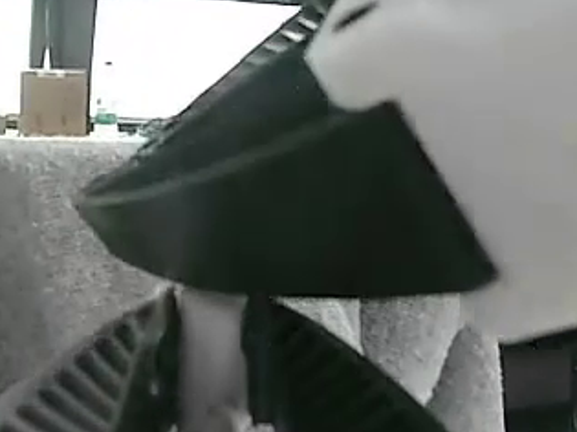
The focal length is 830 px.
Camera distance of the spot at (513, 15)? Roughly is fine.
8 centimeters
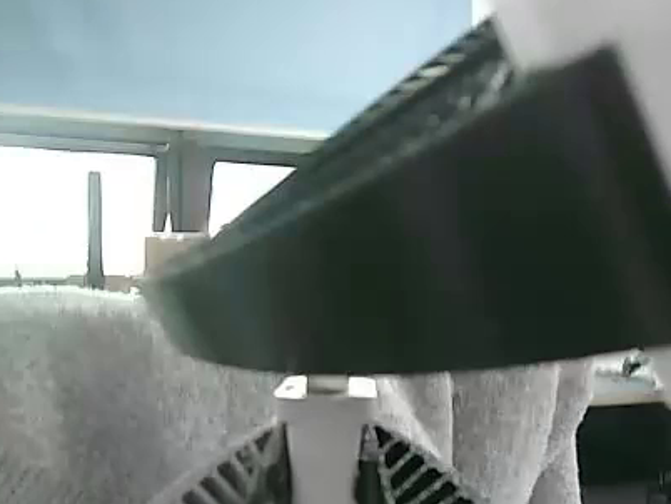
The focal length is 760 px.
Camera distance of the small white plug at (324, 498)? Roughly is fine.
12 centimeters
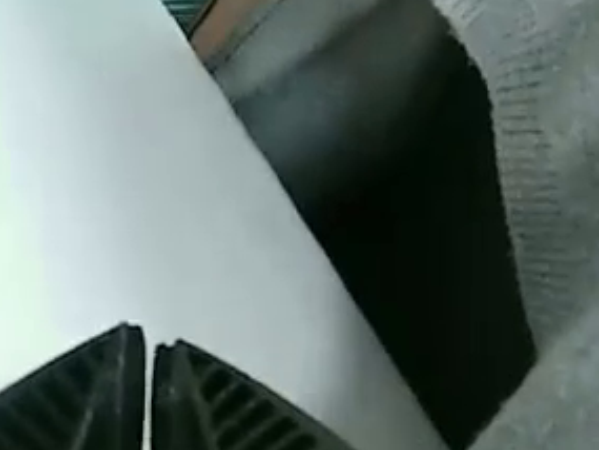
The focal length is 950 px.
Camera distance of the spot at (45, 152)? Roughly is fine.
44 centimeters
